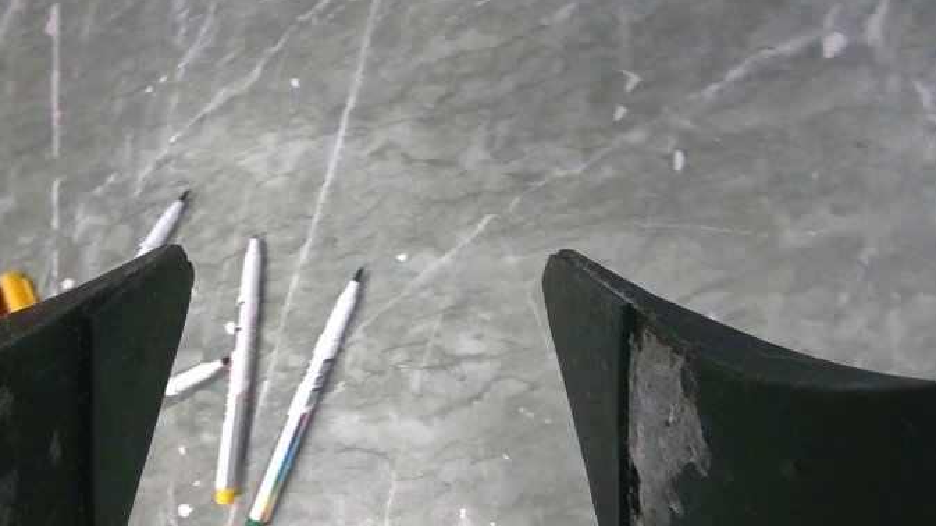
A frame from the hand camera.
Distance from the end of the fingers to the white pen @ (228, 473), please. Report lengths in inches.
7.9 inches.
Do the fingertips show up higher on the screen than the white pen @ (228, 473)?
Yes.
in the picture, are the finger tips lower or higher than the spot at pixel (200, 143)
Lower.
